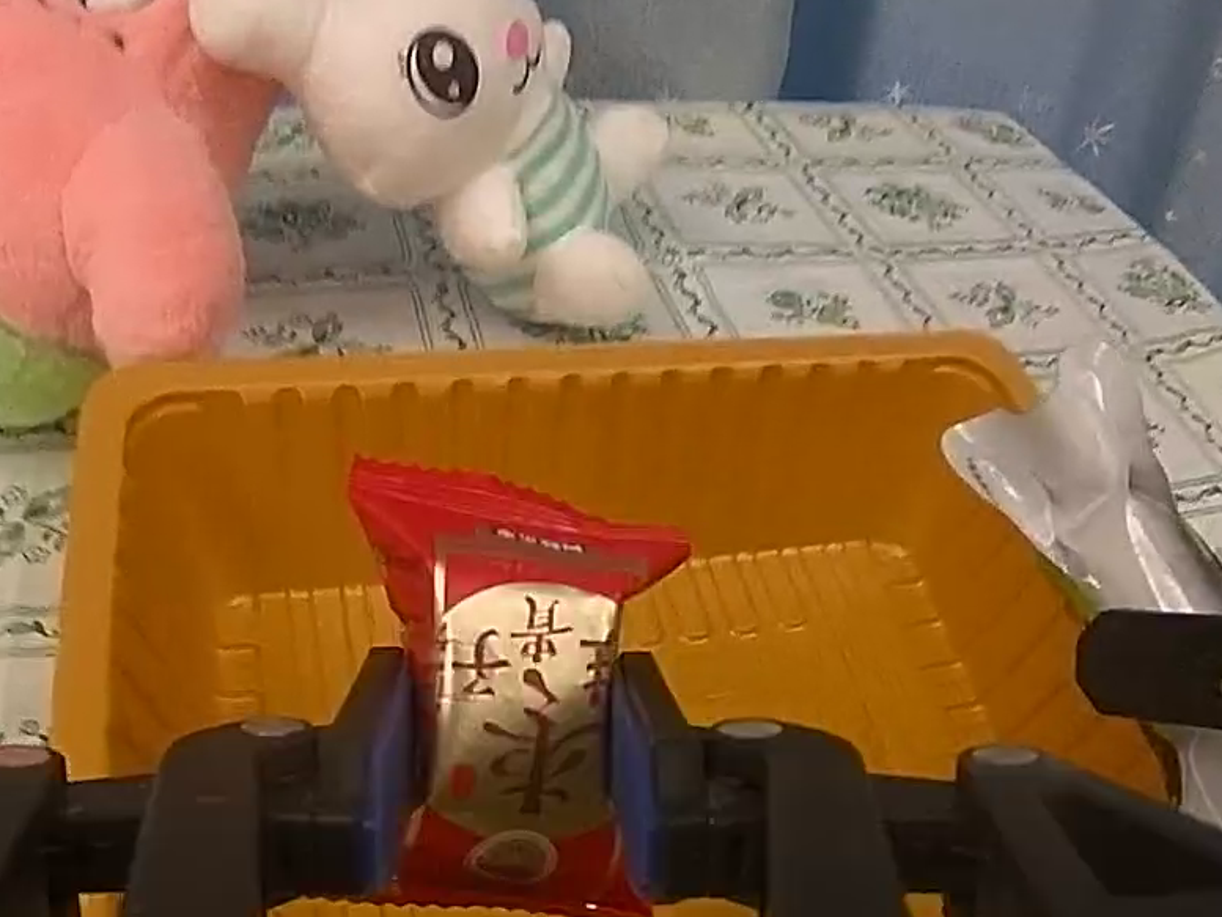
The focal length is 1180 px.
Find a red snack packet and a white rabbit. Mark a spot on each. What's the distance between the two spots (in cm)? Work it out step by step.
Red snack packet: pixel (510, 585), depth ≈ 14.6 cm
White rabbit: pixel (422, 66), depth ≈ 36.9 cm
Difference across the image ≈ 13.3 cm
Depth difference = 36.9 - 14.6 = 22.3 cm
Straight-line distance = √(difference across the image² + depth difference²) = √(13.3² + 22.3²) = 26.0 cm
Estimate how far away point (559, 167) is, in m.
0.424
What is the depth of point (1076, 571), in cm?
20.4
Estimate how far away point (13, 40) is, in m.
0.333
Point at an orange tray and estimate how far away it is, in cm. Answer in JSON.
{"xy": [850, 592], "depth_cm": 35.1}
